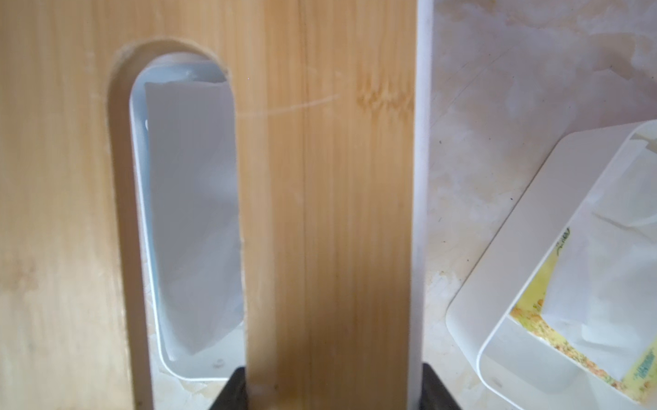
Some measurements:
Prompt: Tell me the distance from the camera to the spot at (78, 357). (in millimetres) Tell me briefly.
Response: 84 mm from the camera.

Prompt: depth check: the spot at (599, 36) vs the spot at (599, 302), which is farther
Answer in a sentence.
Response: I'd go with the spot at (599, 36).

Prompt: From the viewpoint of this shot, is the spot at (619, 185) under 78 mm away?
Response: No.

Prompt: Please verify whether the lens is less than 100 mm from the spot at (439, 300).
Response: No.

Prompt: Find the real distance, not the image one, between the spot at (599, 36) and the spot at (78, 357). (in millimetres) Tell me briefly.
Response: 345 mm

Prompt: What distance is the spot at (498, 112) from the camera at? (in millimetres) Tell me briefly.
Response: Maybe 237 mm.

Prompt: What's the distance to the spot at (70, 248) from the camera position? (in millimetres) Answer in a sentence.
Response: I'd estimate 83 mm.

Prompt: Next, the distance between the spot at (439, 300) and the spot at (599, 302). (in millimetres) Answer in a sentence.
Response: My estimate is 100 mm.

